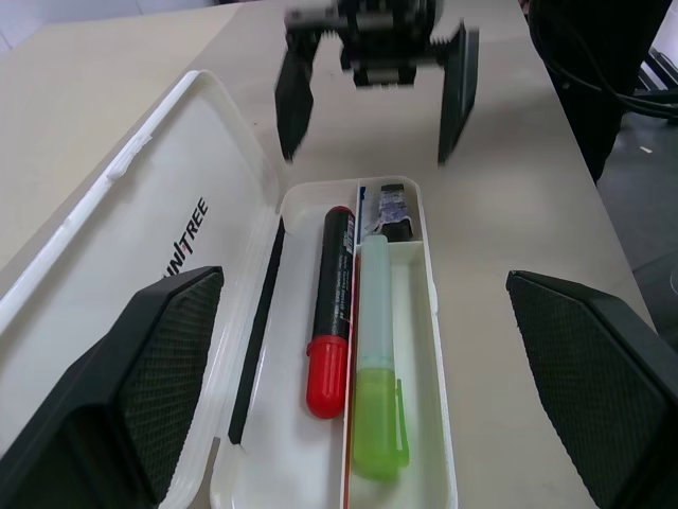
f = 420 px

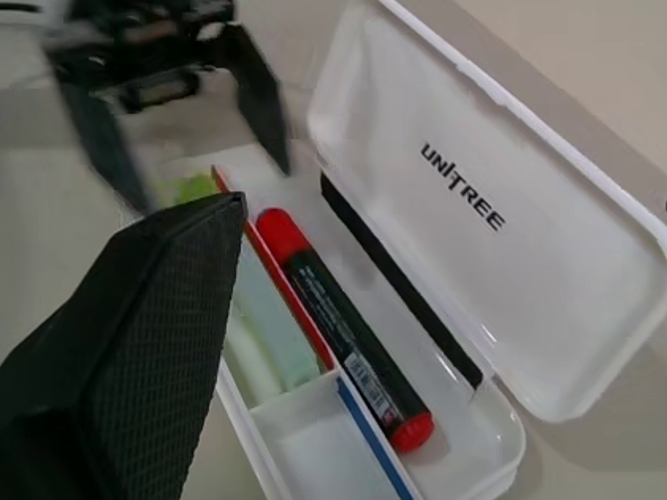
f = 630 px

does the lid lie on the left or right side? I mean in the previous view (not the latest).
Left
